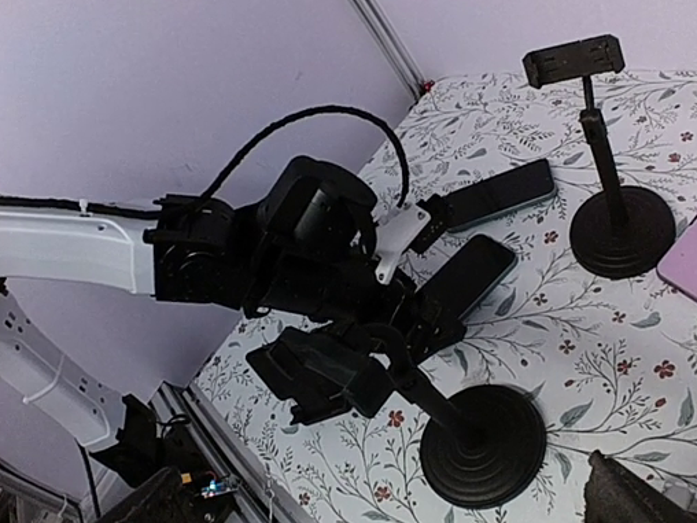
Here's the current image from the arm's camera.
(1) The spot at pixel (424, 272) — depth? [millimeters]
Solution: 547 mm
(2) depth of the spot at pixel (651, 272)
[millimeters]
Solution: 369 mm
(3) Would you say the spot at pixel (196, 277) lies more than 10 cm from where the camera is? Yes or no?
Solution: Yes
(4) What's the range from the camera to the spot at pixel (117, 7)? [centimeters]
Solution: 55.8 cm
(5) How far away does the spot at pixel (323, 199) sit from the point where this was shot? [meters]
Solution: 0.327 m
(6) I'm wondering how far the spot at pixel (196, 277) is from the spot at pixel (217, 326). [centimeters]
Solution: 47.2 cm
